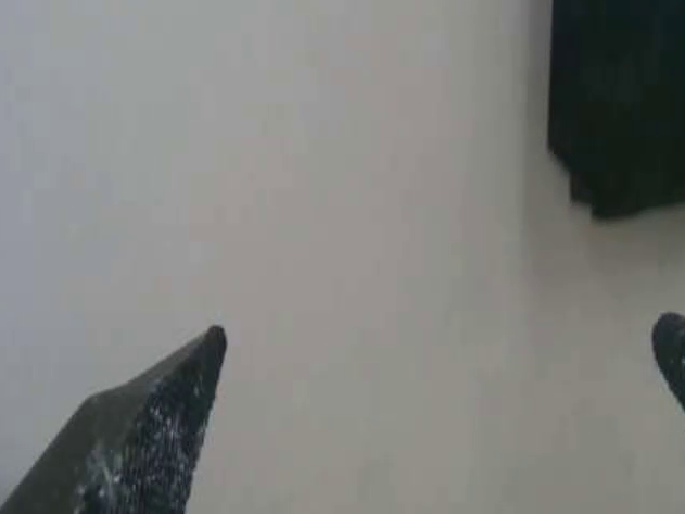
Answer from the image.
<question>Estimate the distance from the camera to point x=385, y=402. Reply in plain English.</question>
<answer>The depth at point x=385, y=402 is 22.7 in.</answer>
<question>dist point x=210, y=255 to point x=506, y=292? Reply in plain English.</question>
<answer>The segment joining point x=210, y=255 and point x=506, y=292 has a length of 11.8 in.</answer>
<question>ok so point x=528, y=88 and point x=433, y=358, which one is further away from the camera in this shot
Reply in plain English.</question>
<answer>Of point x=528, y=88 and point x=433, y=358, the camera is farther from point x=433, y=358.</answer>
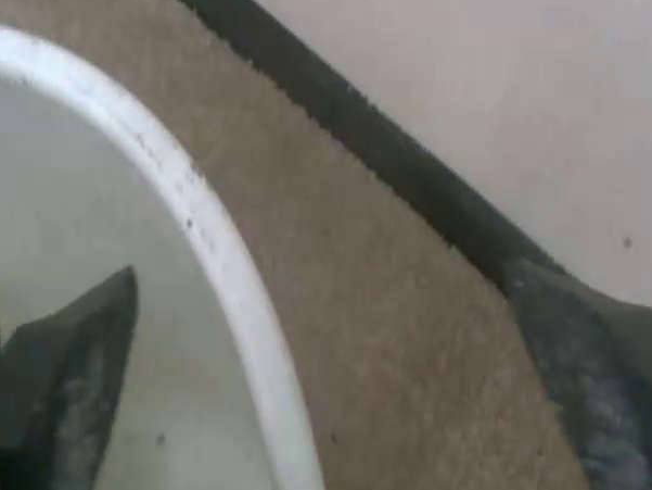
<question>Estimate the distance from the camera to point x=220, y=161. Reply in plain English.</question>
<answer>The depth at point x=220, y=161 is 17.3 in.</answer>
<question>dist point x=254, y=231 to point x=191, y=83? Reply in plain English.</question>
<answer>The segment joining point x=254, y=231 and point x=191, y=83 has a length of 4.8 in.</answer>
